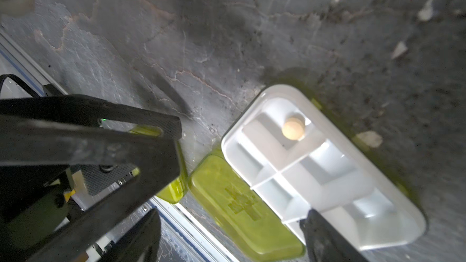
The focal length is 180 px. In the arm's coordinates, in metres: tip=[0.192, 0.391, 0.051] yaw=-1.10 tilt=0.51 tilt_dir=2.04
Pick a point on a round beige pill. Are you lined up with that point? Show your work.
Round beige pill: pixel (293, 128)
Going straight down, the gripper lands at: (256, 183)
Offset right in the image ≈ 0.016 m
Offset up in the image ≈ 0.039 m
Image right, in the arm's axes = (cos(yaw), sin(yaw)) = (cos(-1.10), sin(-1.10)) = (0.454, -0.891)
Image up, in the arm's axes = (-sin(yaw), cos(yaw)) = (0.891, 0.454)
Move = offset right × image right + offset up × image up = 0.016 × (0.454, -0.891) + 0.039 × (0.891, 0.454) = (0.042, 0.003) m
New position = tip + move = (0.192, 0.391) + (0.042, 0.003) = (0.234, 0.394) m
Distance to move = √(0.042² + 0.003²) = 0.042 m
Lined up (within 0.02 m)? 0.042 ≥ 0.02, so no
